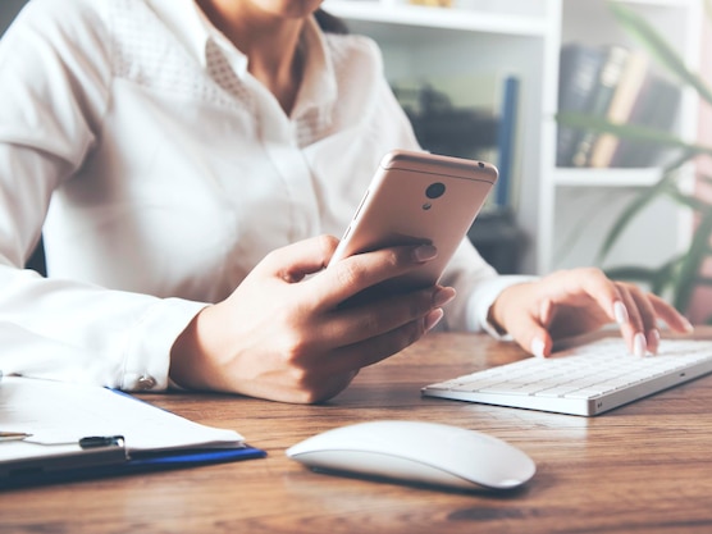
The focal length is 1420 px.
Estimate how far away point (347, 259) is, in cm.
80.2
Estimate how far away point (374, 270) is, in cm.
80.0
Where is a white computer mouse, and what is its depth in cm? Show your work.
Pixel: (418, 453)
Edges: (290, 448), (533, 464)
Apparent size = √((533 - 290)² + (464 - 448)²) = 244 px
Actual size ≈ 11.7 cm
Depth = focal length × actual size / apparent size = 1420 × 11.7 / 244 = 68.1 cm
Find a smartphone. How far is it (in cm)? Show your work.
Pixel: (418, 210)
Edges: (331, 264), (485, 161)
Apparent size = √((485 - 331)² + (264 - 161)²) = 185 px
Actual size ≈ 10.6 cm
Depth = focal length × actual size / apparent size = 1420 × 10.6 / 185 = 81.4 cm
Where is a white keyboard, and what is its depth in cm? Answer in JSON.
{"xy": [590, 377], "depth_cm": 91.7}
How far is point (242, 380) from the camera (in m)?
0.869
